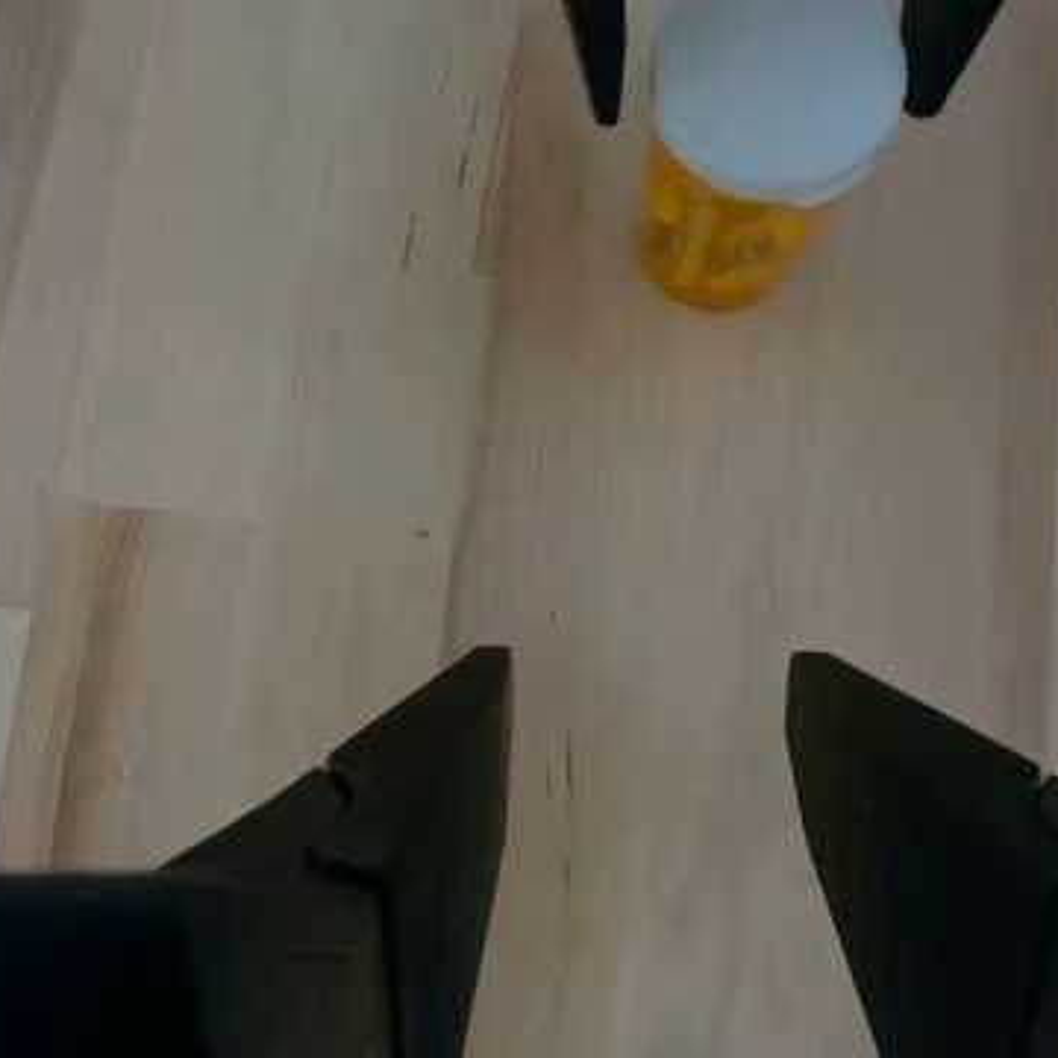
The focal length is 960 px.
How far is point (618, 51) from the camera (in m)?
0.161
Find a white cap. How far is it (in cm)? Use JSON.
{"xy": [777, 69], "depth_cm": 16.7}
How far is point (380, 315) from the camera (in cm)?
22.5
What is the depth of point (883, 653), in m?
0.217
